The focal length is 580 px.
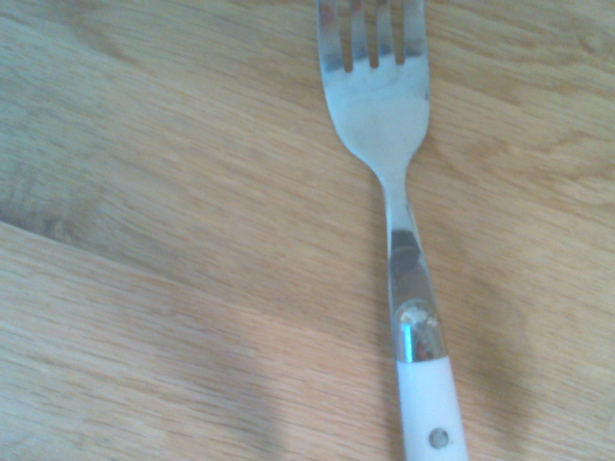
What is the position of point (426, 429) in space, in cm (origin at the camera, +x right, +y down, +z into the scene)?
(2.8, 4.8, 13.8)

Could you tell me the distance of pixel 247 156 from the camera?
0.153 metres

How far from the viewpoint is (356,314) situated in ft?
0.508

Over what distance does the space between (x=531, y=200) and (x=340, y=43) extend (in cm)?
6.5

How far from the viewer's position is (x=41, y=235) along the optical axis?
153 mm

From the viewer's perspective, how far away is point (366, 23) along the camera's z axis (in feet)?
0.497

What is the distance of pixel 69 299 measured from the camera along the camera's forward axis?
6.05 inches

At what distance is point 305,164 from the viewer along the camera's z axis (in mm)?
153

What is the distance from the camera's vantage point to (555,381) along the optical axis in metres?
0.156

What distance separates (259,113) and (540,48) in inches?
2.95

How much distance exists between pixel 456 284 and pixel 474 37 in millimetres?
65

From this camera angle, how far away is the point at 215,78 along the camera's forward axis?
15.2cm

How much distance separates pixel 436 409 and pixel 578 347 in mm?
46

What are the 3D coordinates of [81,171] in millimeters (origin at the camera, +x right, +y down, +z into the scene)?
(-59, -14, 152)

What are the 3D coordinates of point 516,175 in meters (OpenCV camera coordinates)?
(0.055, -0.013, 0.154)

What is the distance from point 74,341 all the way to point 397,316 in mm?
84

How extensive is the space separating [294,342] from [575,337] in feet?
0.243

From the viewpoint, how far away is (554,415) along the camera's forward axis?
15.6 centimetres
